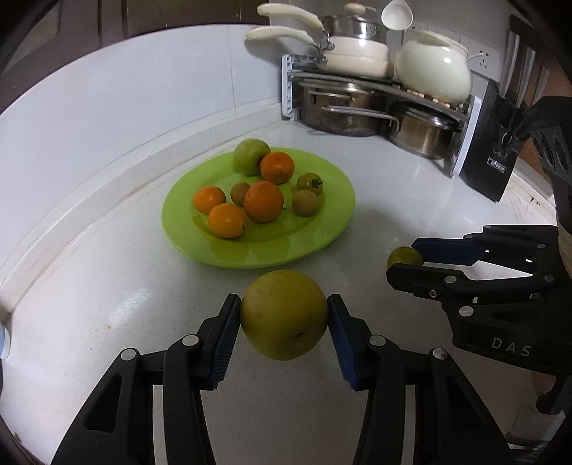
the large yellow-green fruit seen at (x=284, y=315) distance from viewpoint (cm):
9.8
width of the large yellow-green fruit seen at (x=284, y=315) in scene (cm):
4.6
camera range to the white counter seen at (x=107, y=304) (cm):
16.2
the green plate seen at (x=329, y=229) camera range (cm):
20.1
